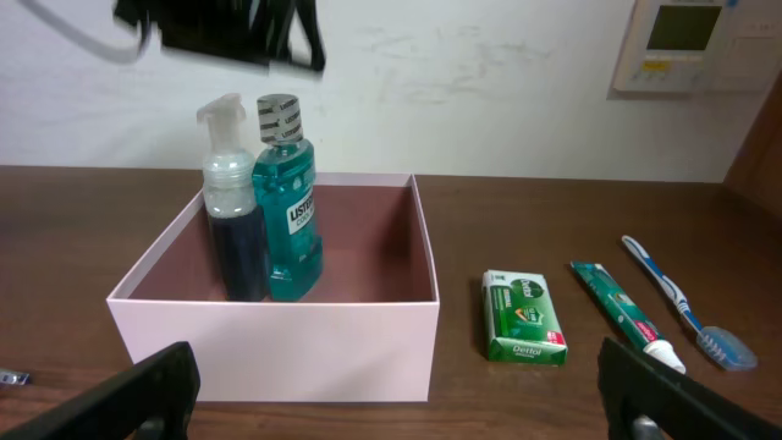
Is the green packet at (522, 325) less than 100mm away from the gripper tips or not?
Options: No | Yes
No
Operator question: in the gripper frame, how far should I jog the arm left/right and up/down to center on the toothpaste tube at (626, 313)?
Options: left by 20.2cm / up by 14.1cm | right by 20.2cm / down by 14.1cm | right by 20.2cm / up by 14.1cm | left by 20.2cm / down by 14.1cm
right by 20.2cm / down by 14.1cm
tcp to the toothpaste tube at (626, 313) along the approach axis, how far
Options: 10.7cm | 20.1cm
20.1cm
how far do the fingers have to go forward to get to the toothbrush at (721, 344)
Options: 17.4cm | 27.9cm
17.4cm
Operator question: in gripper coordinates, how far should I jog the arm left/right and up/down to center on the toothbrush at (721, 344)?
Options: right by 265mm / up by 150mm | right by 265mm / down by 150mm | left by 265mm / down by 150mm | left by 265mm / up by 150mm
right by 265mm / down by 150mm
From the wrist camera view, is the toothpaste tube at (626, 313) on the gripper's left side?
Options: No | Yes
No
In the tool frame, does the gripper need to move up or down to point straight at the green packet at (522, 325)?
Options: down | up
down
